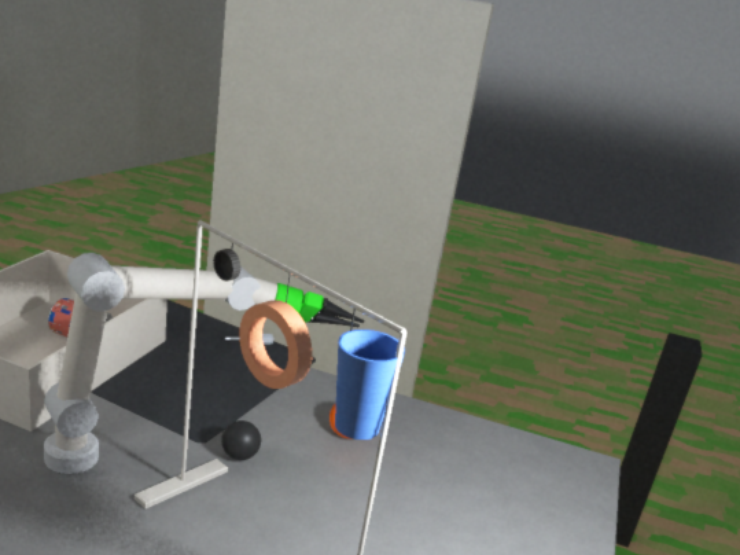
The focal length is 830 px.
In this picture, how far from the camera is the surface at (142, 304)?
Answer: approx. 5.2 feet
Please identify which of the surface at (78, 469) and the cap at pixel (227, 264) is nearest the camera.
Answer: the cap at pixel (227, 264)
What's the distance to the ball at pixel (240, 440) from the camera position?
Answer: approx. 4.4 feet
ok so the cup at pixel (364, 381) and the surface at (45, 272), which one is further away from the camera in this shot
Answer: the surface at (45, 272)
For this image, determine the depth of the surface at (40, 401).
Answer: approx. 4.4 feet
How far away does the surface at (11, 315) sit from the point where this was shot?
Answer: approx. 5.5 feet
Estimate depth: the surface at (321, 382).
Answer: approx. 5.4 feet
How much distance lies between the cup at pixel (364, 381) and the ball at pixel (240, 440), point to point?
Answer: approx. 1.6 feet
